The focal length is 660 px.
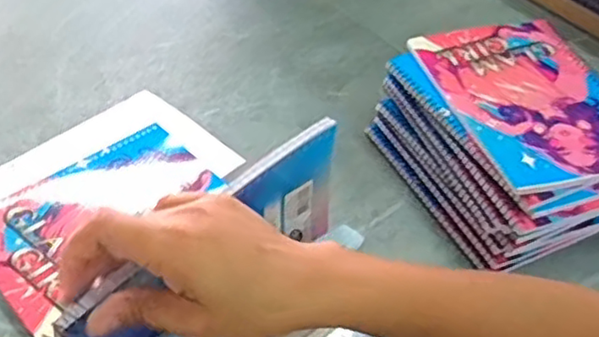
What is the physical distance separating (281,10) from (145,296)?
56.7cm

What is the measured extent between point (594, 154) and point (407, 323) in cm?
29.0

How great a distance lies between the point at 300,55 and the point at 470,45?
20.6cm

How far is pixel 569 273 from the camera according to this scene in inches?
22.68

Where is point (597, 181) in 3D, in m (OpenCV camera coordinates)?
(0.238, 0.010, 0.532)

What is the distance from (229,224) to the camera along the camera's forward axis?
1.024 ft

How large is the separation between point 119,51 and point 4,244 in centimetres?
29.3

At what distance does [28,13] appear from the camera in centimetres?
78.0

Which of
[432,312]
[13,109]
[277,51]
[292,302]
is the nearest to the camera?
[292,302]

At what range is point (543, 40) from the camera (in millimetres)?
642

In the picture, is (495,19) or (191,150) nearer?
(191,150)

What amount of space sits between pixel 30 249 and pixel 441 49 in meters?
0.40

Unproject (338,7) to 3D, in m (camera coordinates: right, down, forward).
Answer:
(0.049, -0.203, 0.830)

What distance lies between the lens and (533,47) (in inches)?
24.85

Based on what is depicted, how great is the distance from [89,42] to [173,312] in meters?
0.53

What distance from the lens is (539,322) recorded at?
0.35m

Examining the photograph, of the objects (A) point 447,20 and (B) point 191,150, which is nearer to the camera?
(B) point 191,150

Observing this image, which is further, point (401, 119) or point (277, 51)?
point (277, 51)

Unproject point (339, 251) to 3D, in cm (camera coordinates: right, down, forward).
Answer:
(2.0, 4.2, 33.5)

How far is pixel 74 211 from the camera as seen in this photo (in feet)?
1.79

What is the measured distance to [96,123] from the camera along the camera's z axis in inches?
24.60

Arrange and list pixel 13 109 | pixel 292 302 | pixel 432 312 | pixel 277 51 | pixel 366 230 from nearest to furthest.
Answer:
1. pixel 292 302
2. pixel 432 312
3. pixel 366 230
4. pixel 13 109
5. pixel 277 51

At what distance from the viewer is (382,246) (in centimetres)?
57.7
